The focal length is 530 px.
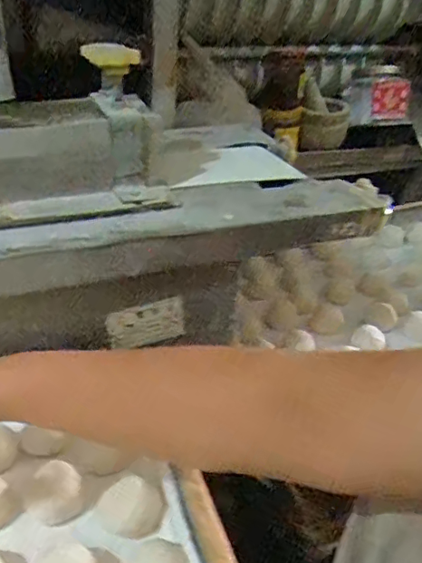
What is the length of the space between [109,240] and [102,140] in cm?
15.0

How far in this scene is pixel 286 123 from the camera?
117.9 centimetres

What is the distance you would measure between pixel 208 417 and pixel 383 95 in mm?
1016

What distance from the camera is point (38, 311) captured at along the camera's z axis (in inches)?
23.06

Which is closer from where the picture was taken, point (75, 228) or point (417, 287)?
point (75, 228)

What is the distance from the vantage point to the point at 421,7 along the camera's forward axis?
4.123 feet

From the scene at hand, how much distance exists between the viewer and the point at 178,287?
618mm

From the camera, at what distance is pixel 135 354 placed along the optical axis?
35.3 centimetres

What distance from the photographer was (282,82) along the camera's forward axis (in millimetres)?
1121

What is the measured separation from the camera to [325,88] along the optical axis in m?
1.318

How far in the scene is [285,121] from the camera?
1171mm

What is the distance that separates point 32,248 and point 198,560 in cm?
33.9

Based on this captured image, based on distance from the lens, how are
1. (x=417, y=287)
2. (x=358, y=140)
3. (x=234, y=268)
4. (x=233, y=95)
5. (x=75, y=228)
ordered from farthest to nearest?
(x=358, y=140) > (x=233, y=95) > (x=417, y=287) > (x=234, y=268) > (x=75, y=228)

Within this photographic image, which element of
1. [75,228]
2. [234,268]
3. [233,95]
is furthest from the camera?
[233,95]

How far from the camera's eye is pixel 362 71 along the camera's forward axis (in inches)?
46.50

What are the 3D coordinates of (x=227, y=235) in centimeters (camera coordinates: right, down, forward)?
(1.8, -5.1, 60.1)

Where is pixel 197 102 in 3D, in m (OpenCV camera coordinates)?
(-0.030, -0.378, 1.171)

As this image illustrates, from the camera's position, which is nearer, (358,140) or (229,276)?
(229,276)

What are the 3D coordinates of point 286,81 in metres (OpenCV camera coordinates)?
(0.149, -0.399, 1.117)

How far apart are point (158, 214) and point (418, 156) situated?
0.827 m

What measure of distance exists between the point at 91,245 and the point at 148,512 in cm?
27.2

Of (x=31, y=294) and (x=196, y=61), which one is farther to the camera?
(x=196, y=61)

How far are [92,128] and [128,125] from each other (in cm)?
4.2
